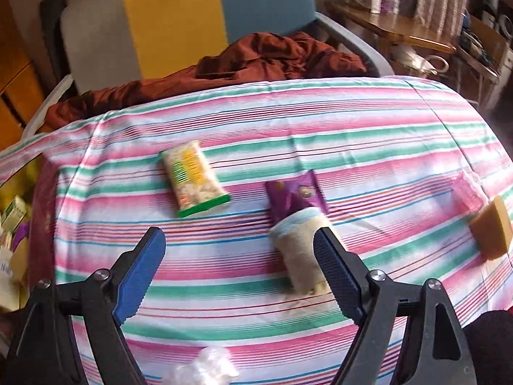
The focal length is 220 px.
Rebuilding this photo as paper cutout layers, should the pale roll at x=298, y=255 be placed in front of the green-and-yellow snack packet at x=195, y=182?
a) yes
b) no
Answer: a
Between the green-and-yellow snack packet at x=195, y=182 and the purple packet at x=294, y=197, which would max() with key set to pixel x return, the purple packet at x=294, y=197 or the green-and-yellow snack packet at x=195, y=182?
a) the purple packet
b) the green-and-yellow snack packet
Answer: a
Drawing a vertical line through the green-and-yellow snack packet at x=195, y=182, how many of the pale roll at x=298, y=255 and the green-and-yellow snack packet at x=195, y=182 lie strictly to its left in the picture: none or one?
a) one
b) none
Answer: b
